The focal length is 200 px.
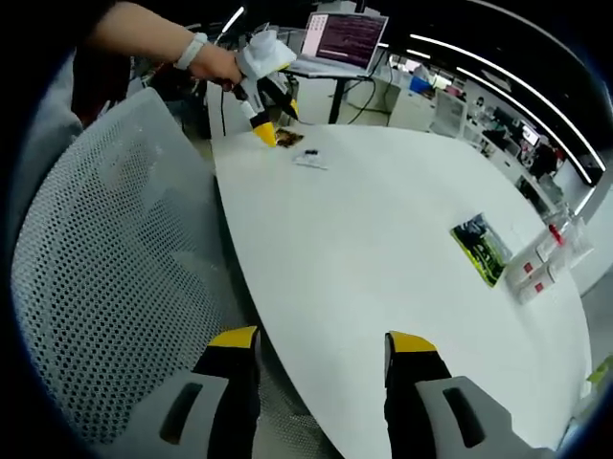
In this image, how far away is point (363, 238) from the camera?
0.231 metres

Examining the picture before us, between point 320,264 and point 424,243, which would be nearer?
point 320,264

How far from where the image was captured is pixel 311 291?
18.1 centimetres

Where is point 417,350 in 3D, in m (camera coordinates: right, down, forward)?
(0.047, 0.054, 0.080)

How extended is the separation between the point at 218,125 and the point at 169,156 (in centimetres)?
162.0

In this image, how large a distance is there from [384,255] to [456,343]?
0.136 m

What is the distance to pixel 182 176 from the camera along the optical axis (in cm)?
17.6

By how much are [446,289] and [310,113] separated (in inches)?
75.65

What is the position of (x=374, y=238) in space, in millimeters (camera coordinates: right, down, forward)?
(64, -1, 234)

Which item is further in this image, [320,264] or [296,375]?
[320,264]

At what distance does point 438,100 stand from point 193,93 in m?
2.392

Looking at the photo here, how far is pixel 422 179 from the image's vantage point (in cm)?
35.4

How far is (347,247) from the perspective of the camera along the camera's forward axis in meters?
0.219

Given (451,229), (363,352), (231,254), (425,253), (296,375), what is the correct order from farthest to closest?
(451,229) > (425,253) > (231,254) > (363,352) > (296,375)

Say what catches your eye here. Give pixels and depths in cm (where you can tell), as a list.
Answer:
- grey mesh chair (105, 287)
- gold packet (287, 140): 35.0 cm
- laptop (345, 43)

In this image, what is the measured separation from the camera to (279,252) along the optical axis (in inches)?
7.88

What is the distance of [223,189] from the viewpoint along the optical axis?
24.3 cm

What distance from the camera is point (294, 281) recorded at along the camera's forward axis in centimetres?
18.4
